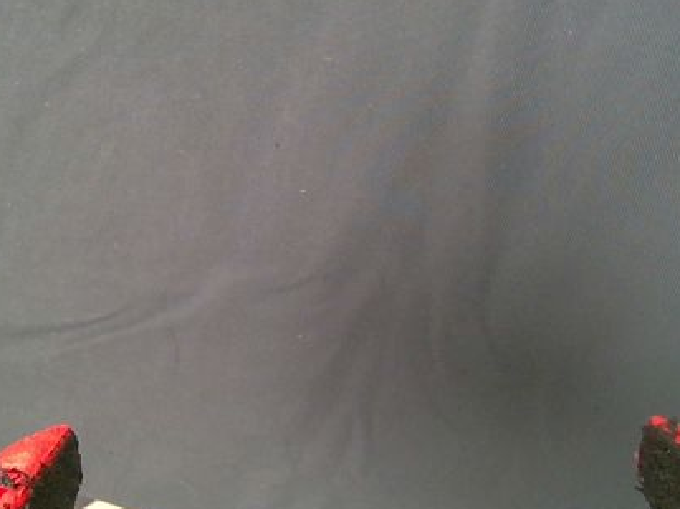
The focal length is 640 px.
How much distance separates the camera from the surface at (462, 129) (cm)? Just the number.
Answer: 24.0
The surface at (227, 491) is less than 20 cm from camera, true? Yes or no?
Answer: no
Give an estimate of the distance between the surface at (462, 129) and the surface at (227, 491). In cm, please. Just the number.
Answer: 19.0
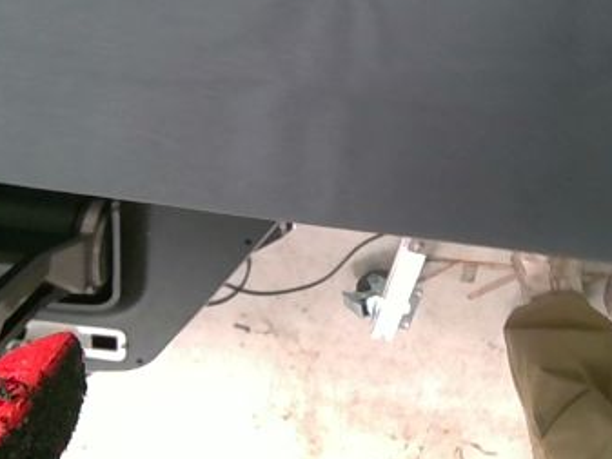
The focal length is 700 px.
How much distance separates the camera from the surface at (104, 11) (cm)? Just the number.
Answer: 21.7
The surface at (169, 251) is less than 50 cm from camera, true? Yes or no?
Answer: no
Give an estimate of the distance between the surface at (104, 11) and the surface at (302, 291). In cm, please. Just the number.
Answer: 115.0
